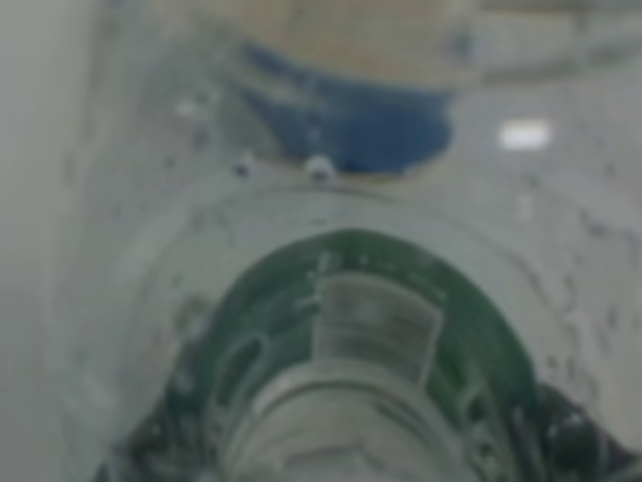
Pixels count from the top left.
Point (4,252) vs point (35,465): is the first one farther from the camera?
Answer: Yes.
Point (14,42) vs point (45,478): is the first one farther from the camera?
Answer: Yes.
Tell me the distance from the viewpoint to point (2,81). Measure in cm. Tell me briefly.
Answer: Roughly 27.7 cm from the viewpoint.
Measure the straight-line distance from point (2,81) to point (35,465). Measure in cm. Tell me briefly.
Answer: Roughly 13.3 cm.
